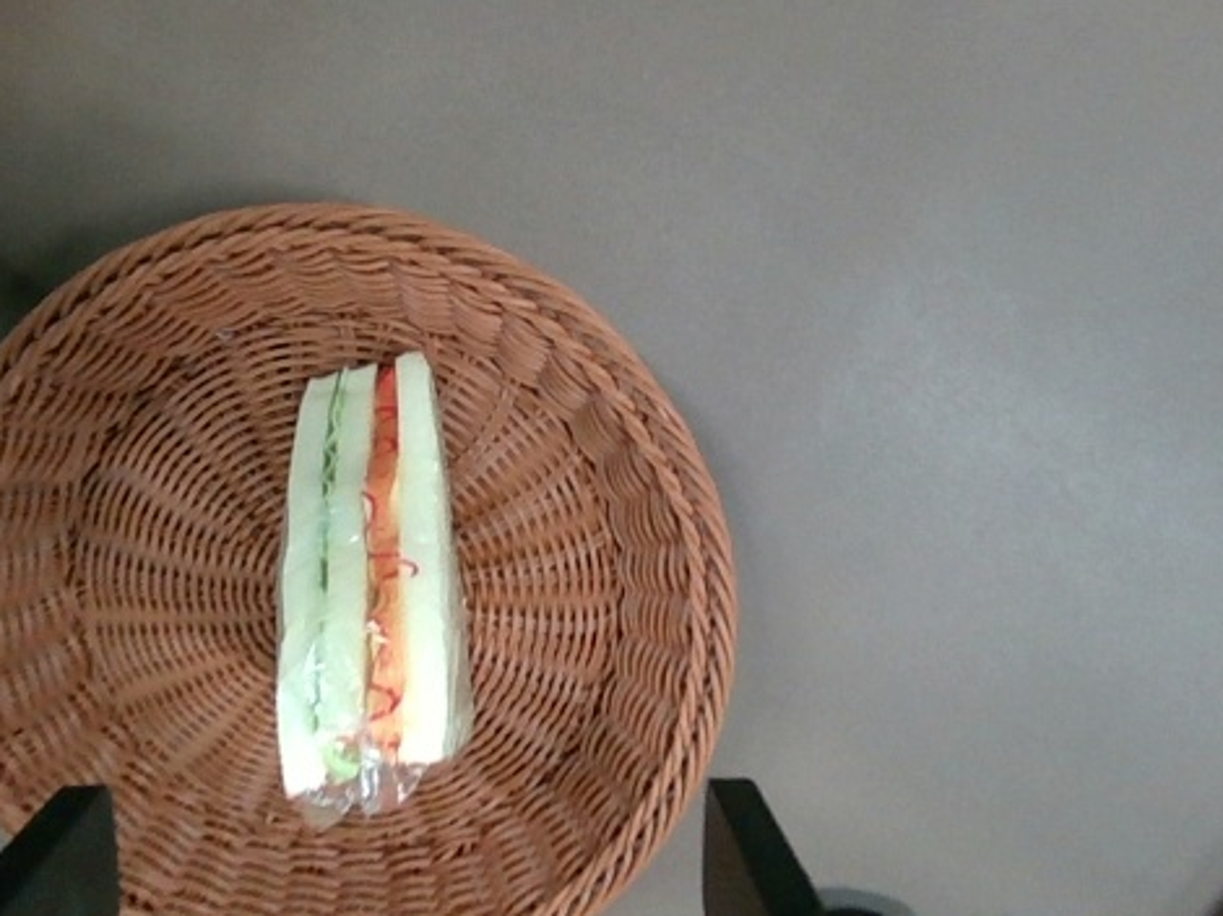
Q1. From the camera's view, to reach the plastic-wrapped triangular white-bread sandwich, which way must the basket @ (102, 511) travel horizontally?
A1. right

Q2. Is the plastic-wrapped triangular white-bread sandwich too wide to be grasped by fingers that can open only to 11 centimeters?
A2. no

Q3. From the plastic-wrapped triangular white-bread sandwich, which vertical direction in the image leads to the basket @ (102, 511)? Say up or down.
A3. up

